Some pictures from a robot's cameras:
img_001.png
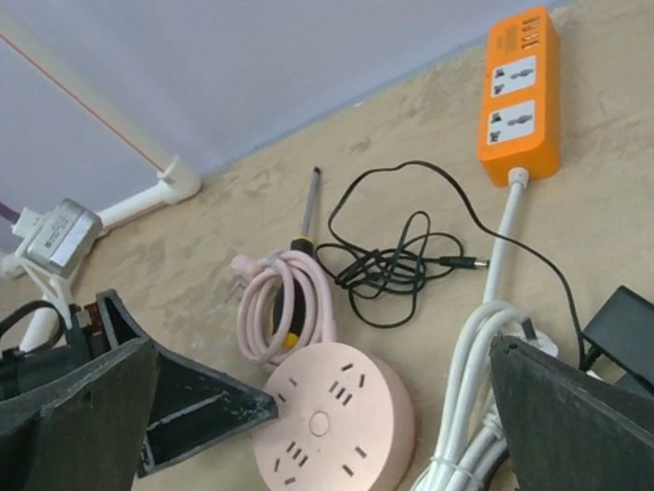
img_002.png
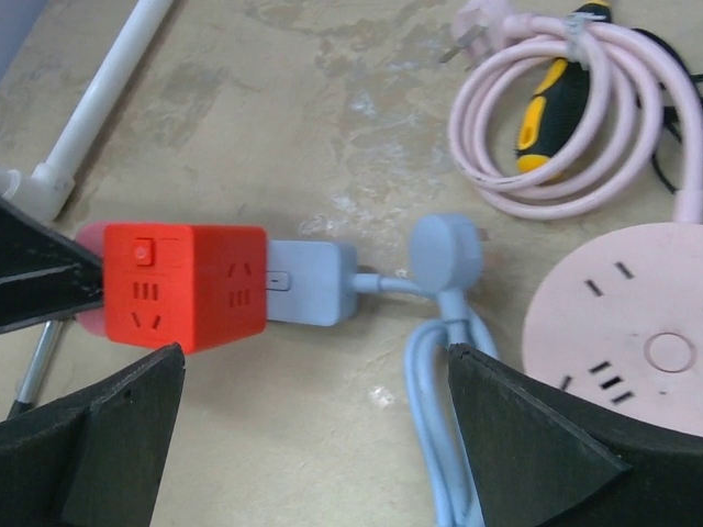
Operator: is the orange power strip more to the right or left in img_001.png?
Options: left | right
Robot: right
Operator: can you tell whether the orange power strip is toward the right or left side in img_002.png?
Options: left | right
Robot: left
